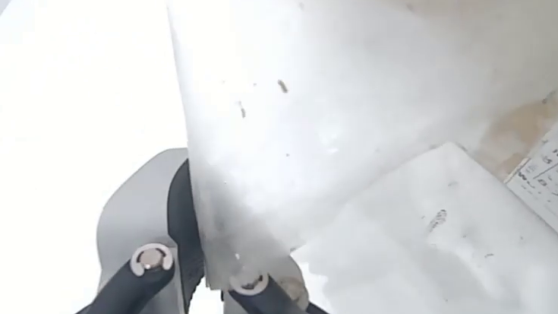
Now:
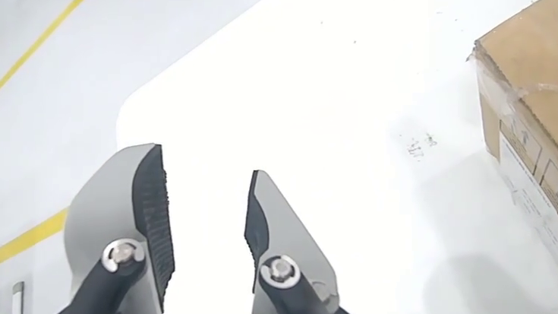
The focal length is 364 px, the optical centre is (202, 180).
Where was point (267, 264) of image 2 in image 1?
moved
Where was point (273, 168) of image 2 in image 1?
[96, 130]
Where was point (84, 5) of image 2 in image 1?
out of view
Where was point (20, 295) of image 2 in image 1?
out of view
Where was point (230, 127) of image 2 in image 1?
[44, 100]
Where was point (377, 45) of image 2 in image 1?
out of view
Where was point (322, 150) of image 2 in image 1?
[142, 89]
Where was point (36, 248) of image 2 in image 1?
out of view
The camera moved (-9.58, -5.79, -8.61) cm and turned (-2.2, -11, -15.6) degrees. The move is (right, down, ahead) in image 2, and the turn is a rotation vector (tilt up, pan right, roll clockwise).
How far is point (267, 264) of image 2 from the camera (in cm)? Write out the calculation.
Same point in image 1: it moved, so can't triangulate
Depth ~ 9.3 cm
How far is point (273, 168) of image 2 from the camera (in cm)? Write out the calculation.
Same point in image 1: (96, 130)
Lens distortion: small
With the camera's turn undone = (96, 130) rotated by (2.2, 11, 15.6) degrees = (186, 101)
Disparity in x = 186 - 273 = -87 px
Pixels from centre = 186 - 202 = -16 px
Depth = (focal length * move right - pixels from centre * move ahead) / disparity = (364 * (-9.58) - (-16) * (-8.61)) / (-87) = (-3487.12 - 137.76) / (-87) = -3624.88 / (-87) = 41.7 cm
